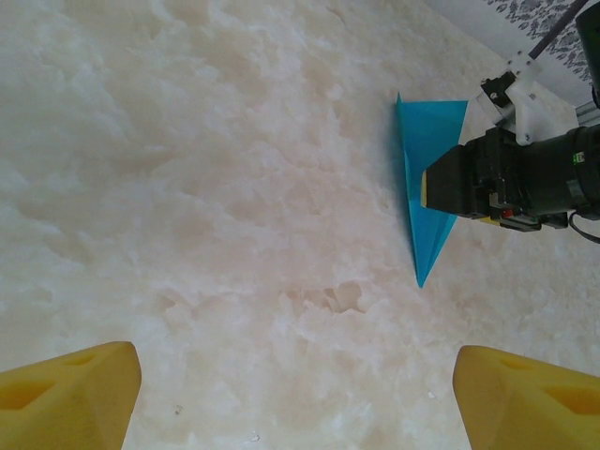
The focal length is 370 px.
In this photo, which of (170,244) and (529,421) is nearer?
(529,421)

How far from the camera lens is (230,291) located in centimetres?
26.4

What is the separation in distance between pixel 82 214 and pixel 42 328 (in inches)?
2.73

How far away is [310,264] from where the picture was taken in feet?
1.003

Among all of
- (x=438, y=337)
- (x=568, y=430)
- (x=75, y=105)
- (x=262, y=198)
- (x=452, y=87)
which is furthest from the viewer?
(x=452, y=87)

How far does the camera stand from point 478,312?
1.331 feet

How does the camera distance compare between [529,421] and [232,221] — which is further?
[232,221]

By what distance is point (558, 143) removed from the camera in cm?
25.6

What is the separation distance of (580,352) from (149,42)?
63.3 centimetres

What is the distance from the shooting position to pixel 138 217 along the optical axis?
0.800 feet

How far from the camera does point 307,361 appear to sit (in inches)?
11.09

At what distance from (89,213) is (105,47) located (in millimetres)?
124

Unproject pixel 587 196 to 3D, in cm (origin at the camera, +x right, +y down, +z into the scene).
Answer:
(19.5, -2.1, 24.2)

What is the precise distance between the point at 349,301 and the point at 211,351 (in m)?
0.126

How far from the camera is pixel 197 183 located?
0.891 ft

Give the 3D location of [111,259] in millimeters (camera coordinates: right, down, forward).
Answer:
(-114, 19, 229)

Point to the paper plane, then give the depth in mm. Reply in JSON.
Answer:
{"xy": [415, 155], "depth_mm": 387}

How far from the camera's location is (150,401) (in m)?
0.221
